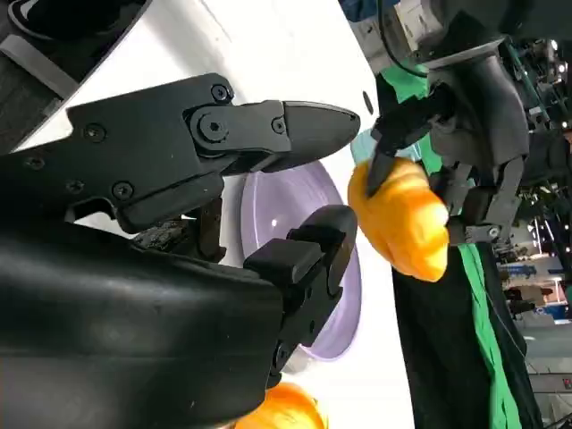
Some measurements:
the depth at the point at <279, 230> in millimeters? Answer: 308 mm
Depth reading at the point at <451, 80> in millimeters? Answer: 190 mm
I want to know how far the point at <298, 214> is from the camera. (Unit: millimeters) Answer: 331 mm
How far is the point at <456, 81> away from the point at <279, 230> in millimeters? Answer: 178 mm
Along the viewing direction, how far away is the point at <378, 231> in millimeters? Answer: 210 mm
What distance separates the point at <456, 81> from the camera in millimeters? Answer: 188 mm
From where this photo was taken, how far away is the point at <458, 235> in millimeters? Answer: 212 mm
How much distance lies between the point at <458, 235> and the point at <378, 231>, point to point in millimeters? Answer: 50 mm
